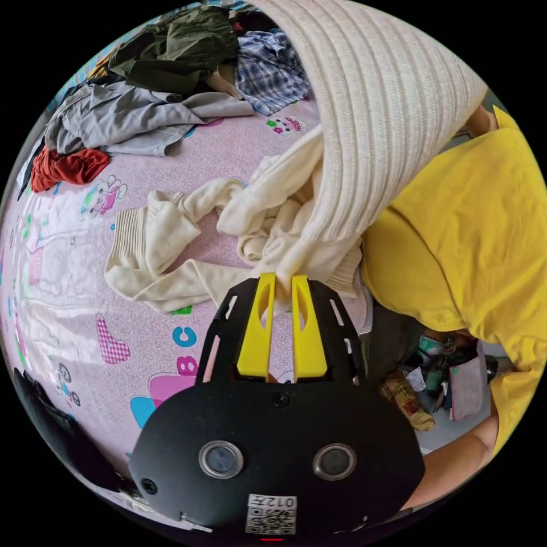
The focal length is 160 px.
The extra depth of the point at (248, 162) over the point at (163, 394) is 10.7 centimetres.
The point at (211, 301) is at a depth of 29.5 centimetres.
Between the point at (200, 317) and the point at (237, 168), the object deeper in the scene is the point at (237, 168).
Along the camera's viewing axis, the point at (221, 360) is 6.4 centimetres out.
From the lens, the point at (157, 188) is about 27.7 centimetres away.
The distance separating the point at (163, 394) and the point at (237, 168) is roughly 57.6 centimetres.
